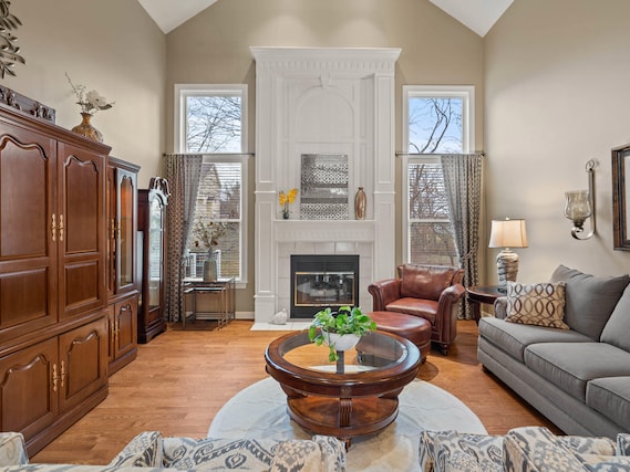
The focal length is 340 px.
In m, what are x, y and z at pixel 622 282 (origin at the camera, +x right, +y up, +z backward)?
(2.30, -0.35, -2.45)

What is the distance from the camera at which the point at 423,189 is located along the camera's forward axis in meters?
5.02

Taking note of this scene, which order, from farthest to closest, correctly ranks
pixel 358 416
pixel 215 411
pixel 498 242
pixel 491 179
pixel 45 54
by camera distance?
pixel 491 179 → pixel 498 242 → pixel 45 54 → pixel 215 411 → pixel 358 416

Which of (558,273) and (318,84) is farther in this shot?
(318,84)

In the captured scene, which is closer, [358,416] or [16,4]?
[358,416]

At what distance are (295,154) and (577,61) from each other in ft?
11.0

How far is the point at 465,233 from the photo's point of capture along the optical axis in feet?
15.8

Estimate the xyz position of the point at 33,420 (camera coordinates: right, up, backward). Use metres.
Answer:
(-1.65, -1.09, -2.08)

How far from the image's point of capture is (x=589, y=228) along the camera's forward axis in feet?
9.88

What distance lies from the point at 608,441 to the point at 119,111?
15.9 feet

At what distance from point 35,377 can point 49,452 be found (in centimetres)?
45

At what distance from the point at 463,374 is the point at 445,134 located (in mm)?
3492

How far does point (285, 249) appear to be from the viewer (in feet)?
16.4

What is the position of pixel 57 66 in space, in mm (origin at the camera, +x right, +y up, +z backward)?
(-2295, 1512, -3148)

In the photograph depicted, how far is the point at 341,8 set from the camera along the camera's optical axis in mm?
4929

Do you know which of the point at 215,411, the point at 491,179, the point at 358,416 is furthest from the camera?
the point at 491,179

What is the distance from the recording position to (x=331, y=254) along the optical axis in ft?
16.3

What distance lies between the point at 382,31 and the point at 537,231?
11.6ft

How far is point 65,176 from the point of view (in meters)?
2.33

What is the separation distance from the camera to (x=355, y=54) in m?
4.79

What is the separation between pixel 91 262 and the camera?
8.52ft

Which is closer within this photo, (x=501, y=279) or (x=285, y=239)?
(x=501, y=279)

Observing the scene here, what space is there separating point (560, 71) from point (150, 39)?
16.3 ft
